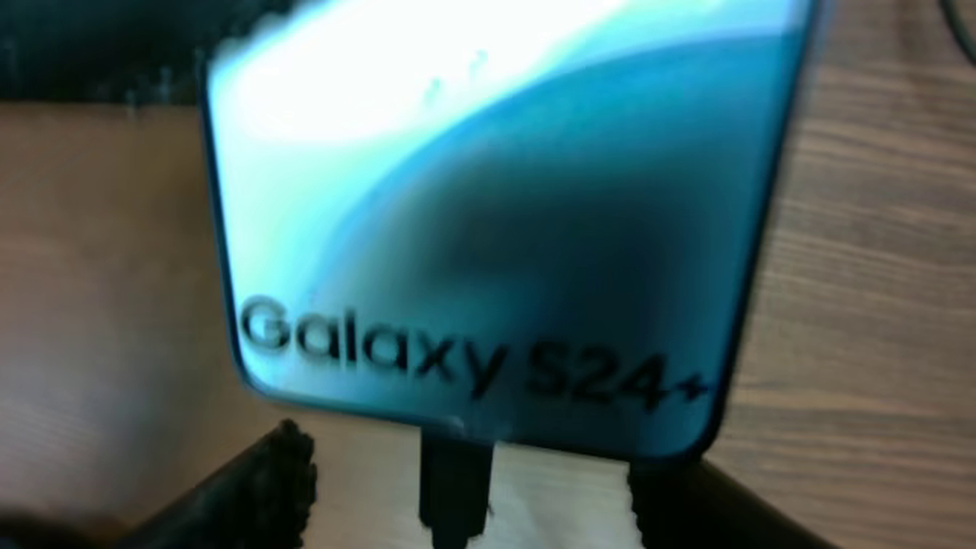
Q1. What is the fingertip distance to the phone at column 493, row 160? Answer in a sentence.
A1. The distance separating the phone at column 493, row 160 from the fingertips is 6.0 cm.

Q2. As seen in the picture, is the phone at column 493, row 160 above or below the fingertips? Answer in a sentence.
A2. In the picture, the phone at column 493, row 160 is above the fingertips.

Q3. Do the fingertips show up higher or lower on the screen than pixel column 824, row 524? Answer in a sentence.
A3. In the image, the fingertips appear higher than pixel column 824, row 524.

